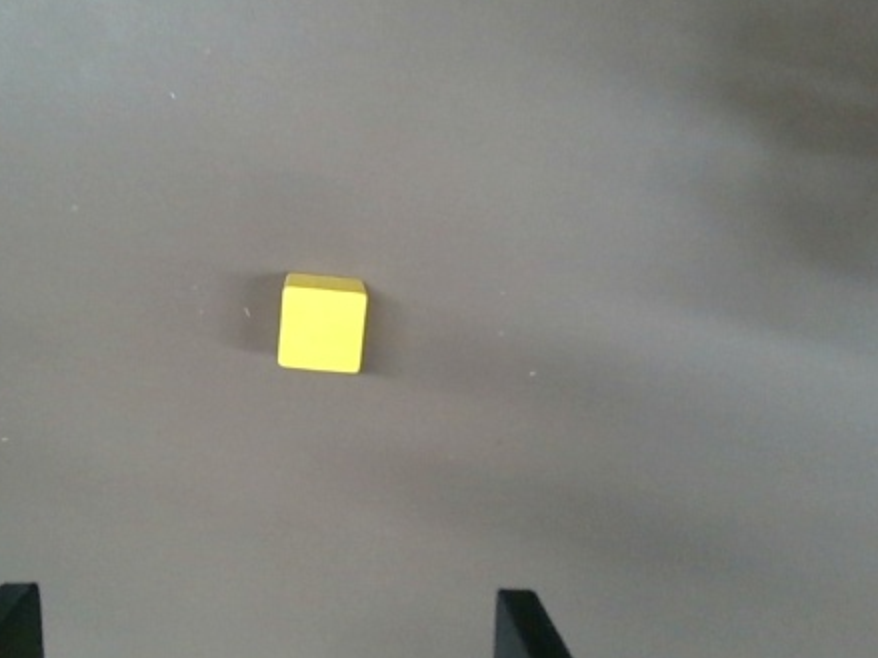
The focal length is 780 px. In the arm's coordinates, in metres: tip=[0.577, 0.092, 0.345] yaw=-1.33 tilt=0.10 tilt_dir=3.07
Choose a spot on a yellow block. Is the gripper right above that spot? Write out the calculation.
Yellow block: at (325, 309)
Going straight down, the gripper lands at: (318, 323)
Offset right in the picture: about 0.003 m
Offset up in the picture: about 0.009 m
Picture right, in the arm's axes = (cos(yaw), sin(yaw)) = (cos(-1.33), sin(-1.33)) = (0.238, -0.971)
Picture up, in the arm's axes = (-sin(yaw), cos(yaw)) = (0.971, 0.238)
Move = offset right * picture right + offset up * picture up = 0.003 * (0.238, -0.971) + 0.009 * (0.971, 0.238) = (0.009, -0.001) m
Goal = tip + move = (0.577, 0.092) + (0.009, -0.001) = (0.586, 0.091) m
Length of the move = sqrt(0.009^2 + (-0.001)^2) = 0.009 m
Lined up (within 0.02 m)? 0.009 < 0.02, so yes
